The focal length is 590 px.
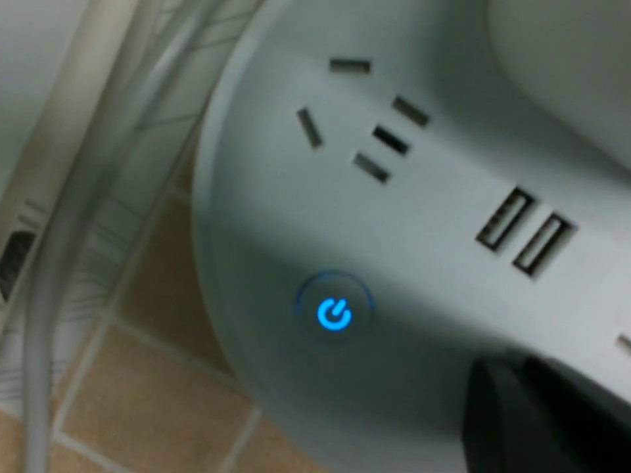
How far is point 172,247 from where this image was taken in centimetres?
15.3

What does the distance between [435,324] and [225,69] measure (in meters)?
0.066

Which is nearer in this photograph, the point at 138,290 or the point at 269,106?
the point at 269,106

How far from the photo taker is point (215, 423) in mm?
162

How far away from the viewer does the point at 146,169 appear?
14.7 cm

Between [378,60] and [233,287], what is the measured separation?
54 millimetres

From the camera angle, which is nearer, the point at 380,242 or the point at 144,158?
the point at 380,242

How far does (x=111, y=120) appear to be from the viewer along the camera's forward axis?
135 mm

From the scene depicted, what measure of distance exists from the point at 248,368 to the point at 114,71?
0.070 m

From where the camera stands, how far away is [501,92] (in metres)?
0.113

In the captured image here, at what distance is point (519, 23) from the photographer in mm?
101

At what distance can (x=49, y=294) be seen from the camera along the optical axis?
0.144 metres

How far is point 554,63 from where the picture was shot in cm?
9.9

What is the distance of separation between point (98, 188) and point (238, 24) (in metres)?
0.051

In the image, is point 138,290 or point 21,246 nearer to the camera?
point 21,246

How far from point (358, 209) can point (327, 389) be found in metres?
0.039

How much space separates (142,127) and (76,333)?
5.9 centimetres

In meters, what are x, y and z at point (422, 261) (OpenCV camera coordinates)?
(0.021, 0.005, 0.119)

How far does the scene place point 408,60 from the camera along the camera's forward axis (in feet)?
0.369

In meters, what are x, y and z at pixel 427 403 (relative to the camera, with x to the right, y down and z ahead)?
(0.023, 0.035, 0.125)

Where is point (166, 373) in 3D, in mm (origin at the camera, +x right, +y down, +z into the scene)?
(-40, 37, 160)
